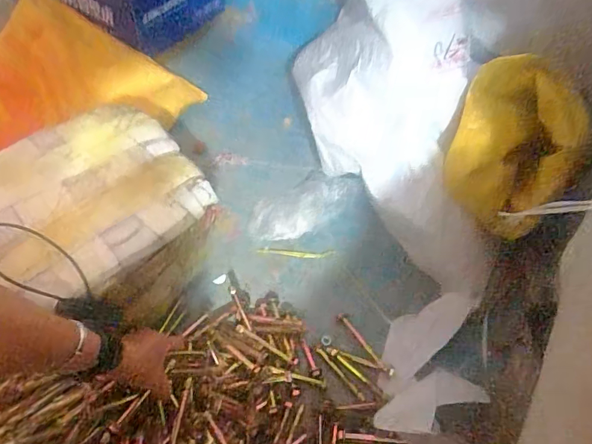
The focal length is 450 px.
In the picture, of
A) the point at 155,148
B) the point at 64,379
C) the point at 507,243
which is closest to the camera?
the point at 64,379

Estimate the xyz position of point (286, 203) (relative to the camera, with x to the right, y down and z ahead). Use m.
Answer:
(-0.018, -0.035, 0.841)

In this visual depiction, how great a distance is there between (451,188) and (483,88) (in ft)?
0.537

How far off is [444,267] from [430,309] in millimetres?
82

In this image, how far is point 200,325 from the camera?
683 mm

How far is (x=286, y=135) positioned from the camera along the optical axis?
102.1 cm

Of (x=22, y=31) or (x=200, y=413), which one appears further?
(x=22, y=31)

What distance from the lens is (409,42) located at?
696 mm

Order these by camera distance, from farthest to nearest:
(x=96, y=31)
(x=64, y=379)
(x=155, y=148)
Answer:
(x=96, y=31) → (x=155, y=148) → (x=64, y=379)

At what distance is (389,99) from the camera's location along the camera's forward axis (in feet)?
2.501

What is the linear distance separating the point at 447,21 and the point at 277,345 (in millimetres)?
558

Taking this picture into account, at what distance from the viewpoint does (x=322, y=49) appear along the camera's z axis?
842mm

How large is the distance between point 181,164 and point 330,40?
0.388m

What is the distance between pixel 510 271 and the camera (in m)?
0.737

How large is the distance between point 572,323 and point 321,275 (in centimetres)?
43.9

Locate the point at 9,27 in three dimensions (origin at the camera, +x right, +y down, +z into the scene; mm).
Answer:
(-600, -407, 944)

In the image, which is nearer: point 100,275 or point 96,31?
point 100,275

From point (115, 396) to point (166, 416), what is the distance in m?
0.068

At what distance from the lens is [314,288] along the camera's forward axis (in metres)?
0.762

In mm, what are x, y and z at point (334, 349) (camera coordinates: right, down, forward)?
(58, 194, 685)

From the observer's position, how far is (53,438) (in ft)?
1.743

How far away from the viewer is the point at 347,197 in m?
0.824
